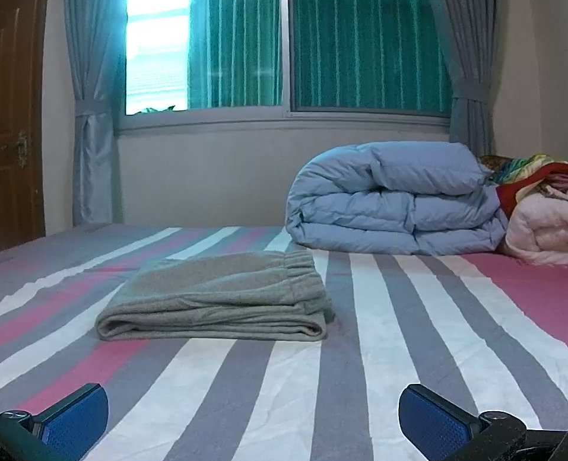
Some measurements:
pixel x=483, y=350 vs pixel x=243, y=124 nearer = pixel x=483, y=350
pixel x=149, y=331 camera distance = 19 in
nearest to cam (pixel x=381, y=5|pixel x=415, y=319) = pixel x=415, y=319
